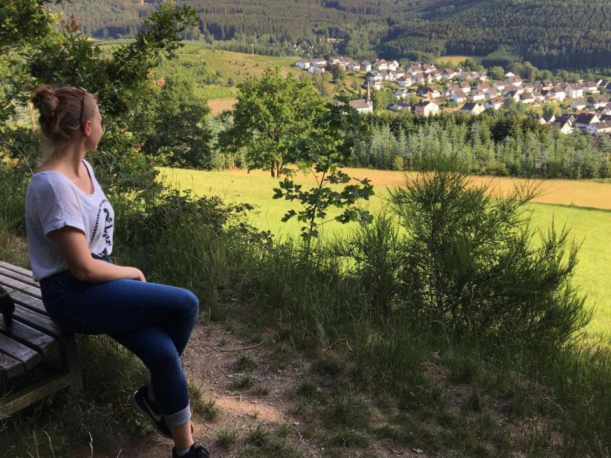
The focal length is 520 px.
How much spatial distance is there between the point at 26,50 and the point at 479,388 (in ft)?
20.5

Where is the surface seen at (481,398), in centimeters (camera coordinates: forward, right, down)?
(334, 112, 107)

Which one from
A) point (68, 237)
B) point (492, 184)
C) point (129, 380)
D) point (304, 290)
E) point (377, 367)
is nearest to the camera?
point (68, 237)

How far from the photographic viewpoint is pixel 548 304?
456 centimetres

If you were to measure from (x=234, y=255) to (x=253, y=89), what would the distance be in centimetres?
4440

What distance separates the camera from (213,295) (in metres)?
4.30

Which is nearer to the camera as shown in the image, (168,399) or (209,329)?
(168,399)

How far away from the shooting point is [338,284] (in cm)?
453

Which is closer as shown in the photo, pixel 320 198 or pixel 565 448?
pixel 565 448

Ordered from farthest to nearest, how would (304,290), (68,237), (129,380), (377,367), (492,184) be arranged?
(492,184) > (304,290) > (377,367) > (129,380) > (68,237)

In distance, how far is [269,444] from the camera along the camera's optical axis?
270 cm

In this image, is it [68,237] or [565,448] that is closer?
[68,237]

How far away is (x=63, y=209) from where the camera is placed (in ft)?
7.03

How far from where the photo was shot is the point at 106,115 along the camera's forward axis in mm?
5902

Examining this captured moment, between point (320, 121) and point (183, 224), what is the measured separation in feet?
5.78

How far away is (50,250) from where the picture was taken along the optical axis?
230 centimetres

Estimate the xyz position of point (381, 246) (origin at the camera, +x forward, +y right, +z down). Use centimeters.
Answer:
(480, 70, 16)

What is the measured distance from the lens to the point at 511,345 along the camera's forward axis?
4.25 meters

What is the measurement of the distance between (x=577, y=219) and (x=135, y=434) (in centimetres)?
4250

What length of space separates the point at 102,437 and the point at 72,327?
23.0 inches

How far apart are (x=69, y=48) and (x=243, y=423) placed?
4.75 metres

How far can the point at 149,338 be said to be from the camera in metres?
2.37

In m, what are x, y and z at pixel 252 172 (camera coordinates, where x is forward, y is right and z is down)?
(50.74, -5.17, -5.57)
